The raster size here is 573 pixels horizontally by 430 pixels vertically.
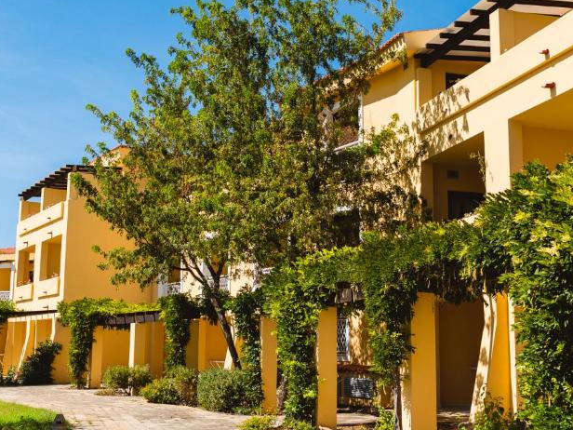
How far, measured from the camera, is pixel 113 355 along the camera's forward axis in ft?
96.9

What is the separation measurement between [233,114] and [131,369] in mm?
11245

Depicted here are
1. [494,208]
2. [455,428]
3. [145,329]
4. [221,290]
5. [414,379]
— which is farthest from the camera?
[145,329]

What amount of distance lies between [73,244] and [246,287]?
47.4ft

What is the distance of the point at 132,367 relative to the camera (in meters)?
24.8

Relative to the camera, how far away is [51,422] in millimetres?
15609

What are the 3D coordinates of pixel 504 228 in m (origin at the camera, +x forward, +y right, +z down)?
(7.69, 2.20, 0.14)

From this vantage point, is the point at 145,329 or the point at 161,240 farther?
the point at 145,329

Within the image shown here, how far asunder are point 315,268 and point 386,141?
204 inches

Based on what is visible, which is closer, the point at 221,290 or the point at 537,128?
the point at 537,128

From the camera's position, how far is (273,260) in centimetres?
1665

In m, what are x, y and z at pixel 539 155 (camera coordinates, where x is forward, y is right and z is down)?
(15.60, 5.18, -1.21)

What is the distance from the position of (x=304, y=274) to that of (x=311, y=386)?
219 centimetres

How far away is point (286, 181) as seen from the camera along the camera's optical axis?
15.4 metres

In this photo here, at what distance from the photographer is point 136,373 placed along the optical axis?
2406 cm

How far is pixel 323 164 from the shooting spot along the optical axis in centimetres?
1637

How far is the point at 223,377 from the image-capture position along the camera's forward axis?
60.0 feet

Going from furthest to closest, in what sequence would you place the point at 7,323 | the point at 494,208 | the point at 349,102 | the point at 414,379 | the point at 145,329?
the point at 7,323, the point at 145,329, the point at 349,102, the point at 414,379, the point at 494,208

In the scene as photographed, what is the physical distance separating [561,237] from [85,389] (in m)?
23.1

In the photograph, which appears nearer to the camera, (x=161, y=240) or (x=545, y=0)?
(x=545, y=0)

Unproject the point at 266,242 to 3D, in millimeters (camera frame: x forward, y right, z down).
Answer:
(16163, -433, 589)

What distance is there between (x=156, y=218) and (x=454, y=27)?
8.17 m

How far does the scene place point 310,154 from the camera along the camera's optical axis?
15.8 metres
